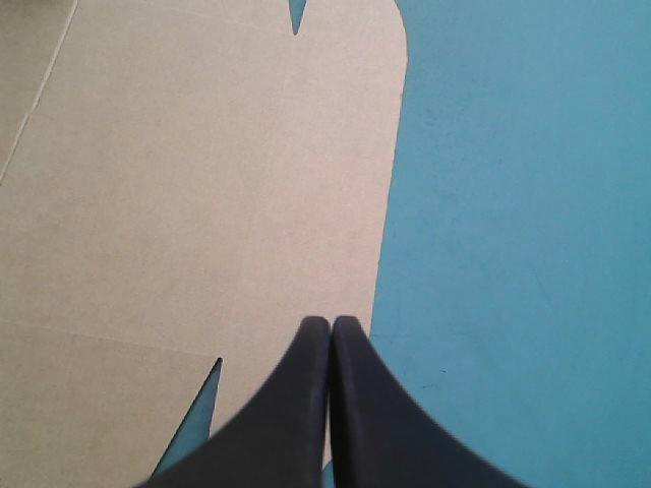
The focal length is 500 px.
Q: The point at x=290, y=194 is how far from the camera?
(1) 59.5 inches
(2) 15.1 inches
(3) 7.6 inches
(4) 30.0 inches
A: (2) 15.1 inches
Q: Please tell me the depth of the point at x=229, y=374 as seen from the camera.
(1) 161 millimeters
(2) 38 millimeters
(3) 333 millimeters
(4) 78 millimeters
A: (3) 333 millimeters
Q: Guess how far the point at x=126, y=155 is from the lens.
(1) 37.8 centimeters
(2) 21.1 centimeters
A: (1) 37.8 centimeters
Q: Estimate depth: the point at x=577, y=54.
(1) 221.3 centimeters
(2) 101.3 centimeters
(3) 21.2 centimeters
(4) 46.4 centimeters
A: (4) 46.4 centimeters
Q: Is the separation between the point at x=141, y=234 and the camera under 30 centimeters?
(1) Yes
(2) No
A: (2) No
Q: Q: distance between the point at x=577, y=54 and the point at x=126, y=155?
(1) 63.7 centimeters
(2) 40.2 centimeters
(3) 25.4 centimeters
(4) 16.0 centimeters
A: (2) 40.2 centimeters
